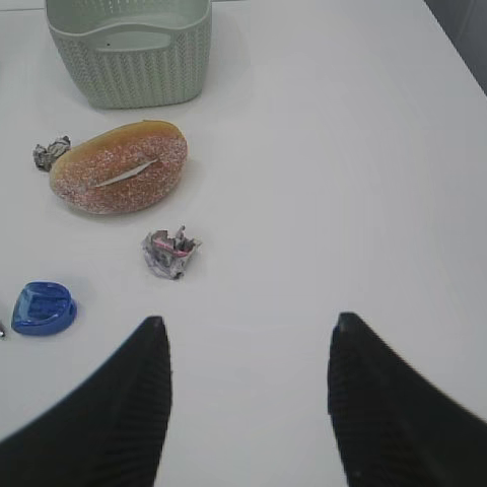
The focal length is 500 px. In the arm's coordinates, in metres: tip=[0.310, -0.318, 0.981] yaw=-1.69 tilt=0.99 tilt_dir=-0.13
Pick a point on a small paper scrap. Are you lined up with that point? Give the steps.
Small paper scrap: at (167, 254)
Spot straight below the gripper: (238, 459)
Gap right in the picture ≈ -0.053 m
Gap up in the picture ≈ 0.138 m
Picture right, in the arm's axes = (cos(yaw), sin(yaw)) = (cos(-1.69), sin(-1.69)) = (-0.119, -0.993)
Picture up, in the arm's axes = (-sin(yaw), cos(yaw)) = (0.993, -0.119)
Move = gap right * picture right + gap up * picture up = -0.053 * (-0.119, -0.993) + 0.138 * (0.993, -0.119) = (0.143, 0.036) m
Goal = tip + move = (0.310, -0.318) + (0.143, 0.036) = (0.453, -0.282) m
Length of the move = sqrt(0.143^2 + 0.036^2) = 0.147 m
Lined up (within 0.02 m)? 0.147 >= 0.02, so no
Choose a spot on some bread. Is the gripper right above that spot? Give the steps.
Bread: at (84, 177)
Spot straight below the gripper: (238, 459)
Gap right in the picture ≈ -0.119 m
Gap up in the picture ≈ 0.197 m
Picture right, in the arm's axes = (cos(yaw), sin(yaw)) = (cos(-1.69), sin(-1.69)) = (-0.119, -0.993)
Picture up, in the arm's axes = (-sin(yaw), cos(yaw)) = (0.993, -0.119)
Move = gap right * picture right + gap up * picture up = -0.119 * (-0.119, -0.993) + 0.197 * (0.993, -0.119) = (0.210, 0.095) m
Goal = tip + move = (0.310, -0.318) + (0.210, 0.095) = (0.520, -0.223) m
Length of the move = sqrt(0.210^2 + 0.095^2) = 0.230 m
Lined up (within 0.02 m)? 0.230 >= 0.02, so no
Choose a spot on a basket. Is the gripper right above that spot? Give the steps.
Basket: at (132, 53)
Spot straight below the gripper: (238, 459)
Gap right in the picture ≈ -0.095 m
Gap up in the picture ≈ 0.327 m
Picture right, in the arm's axes = (cos(yaw), sin(yaw)) = (cos(-1.69), sin(-1.69)) = (-0.119, -0.993)
Picture up, in the arm's axes = (-sin(yaw), cos(yaw)) = (0.993, -0.119)
Move = gap right * picture right + gap up * picture up = -0.095 * (-0.119, -0.993) + 0.327 * (0.993, -0.119) = (0.336, 0.055) m
Goal = tip + move = (0.310, -0.318) + (0.336, 0.055) = (0.646, -0.263) m
Length of the move = sqrt(0.336^2 + 0.055^2) = 0.340 m
Lined up (within 0.02 m)? 0.340 >= 0.02, so no
